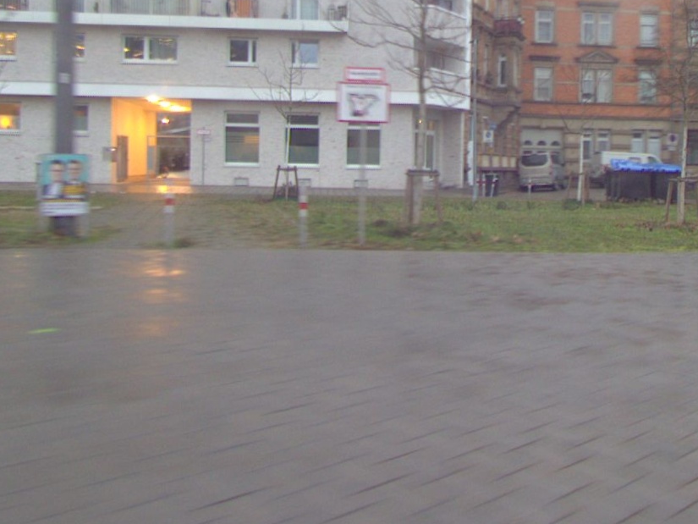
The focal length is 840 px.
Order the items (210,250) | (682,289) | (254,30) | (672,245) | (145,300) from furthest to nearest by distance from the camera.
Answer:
(254,30) → (672,245) → (210,250) → (682,289) → (145,300)

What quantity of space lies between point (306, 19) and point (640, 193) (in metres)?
16.0

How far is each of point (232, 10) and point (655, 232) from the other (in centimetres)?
2537

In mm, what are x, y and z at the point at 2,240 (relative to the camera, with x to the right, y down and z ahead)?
(-4818, -306, 12007)

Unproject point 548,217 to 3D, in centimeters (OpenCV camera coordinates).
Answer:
(478, -100, 1982)

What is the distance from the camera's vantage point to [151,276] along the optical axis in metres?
9.23

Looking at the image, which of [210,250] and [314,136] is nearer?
[210,250]

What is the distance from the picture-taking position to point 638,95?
5322cm

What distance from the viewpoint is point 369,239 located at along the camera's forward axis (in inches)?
527

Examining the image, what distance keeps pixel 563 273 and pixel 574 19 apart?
46478mm

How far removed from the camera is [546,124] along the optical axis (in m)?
53.1

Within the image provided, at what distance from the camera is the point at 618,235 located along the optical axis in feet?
52.4

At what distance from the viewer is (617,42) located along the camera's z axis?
5270 cm

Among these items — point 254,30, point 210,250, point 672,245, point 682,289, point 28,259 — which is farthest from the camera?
point 254,30

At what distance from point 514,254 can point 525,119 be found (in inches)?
1699

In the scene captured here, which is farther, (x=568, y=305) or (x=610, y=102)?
(x=610, y=102)

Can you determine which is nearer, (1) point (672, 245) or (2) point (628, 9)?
(1) point (672, 245)

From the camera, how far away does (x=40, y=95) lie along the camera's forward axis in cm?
3732

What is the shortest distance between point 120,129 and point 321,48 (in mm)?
10140

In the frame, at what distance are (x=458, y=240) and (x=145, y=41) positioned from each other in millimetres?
27314

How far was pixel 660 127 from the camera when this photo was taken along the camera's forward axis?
53741 mm

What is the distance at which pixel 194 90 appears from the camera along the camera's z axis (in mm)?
36971

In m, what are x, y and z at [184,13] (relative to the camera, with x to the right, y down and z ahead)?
(-7.12, -10.39, 36.05)
